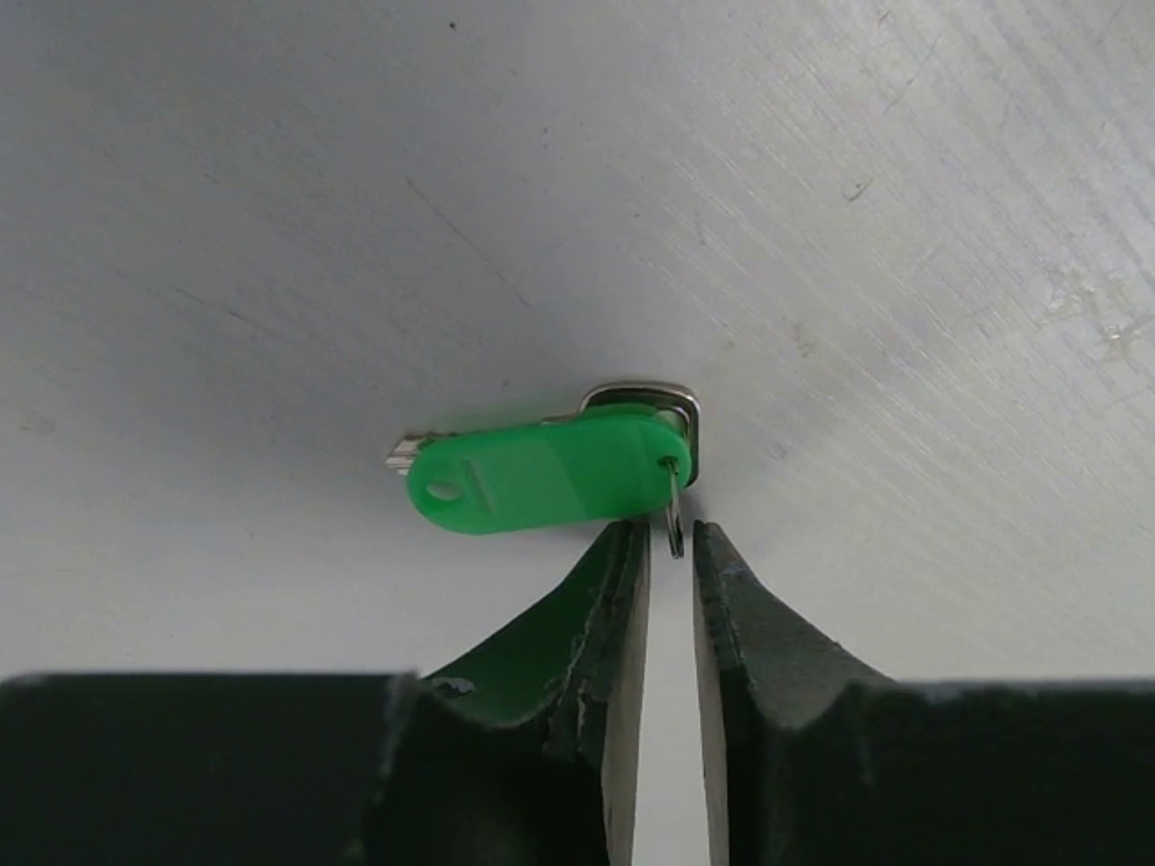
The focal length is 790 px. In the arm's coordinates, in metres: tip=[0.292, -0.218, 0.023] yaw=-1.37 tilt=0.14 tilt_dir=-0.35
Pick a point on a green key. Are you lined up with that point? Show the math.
Green key: pixel (600, 464)
Spot straight below the gripper: (668, 531)
Error right in the image ≈ -0.011 m
Error up in the image ≈ 0.025 m
Image right, in the arm's axes = (cos(yaw), sin(yaw)) = (cos(-1.37), sin(-1.37)) = (0.199, -0.980)
Image up, in the arm's axes = (-sin(yaw), cos(yaw)) = (0.980, 0.199)
Move = error right × image right + error up × image up = -0.011 × (0.199, -0.980) + 0.025 × (0.980, 0.199) = (0.022, 0.016) m
Target = tip + move = (0.292, -0.218) + (0.022, 0.016) = (0.314, -0.202) m
Length of the move = √(0.022² + 0.016²) = 0.027 m
Lined up (within 0.02 m)? 0.027 ≥ 0.02, so no
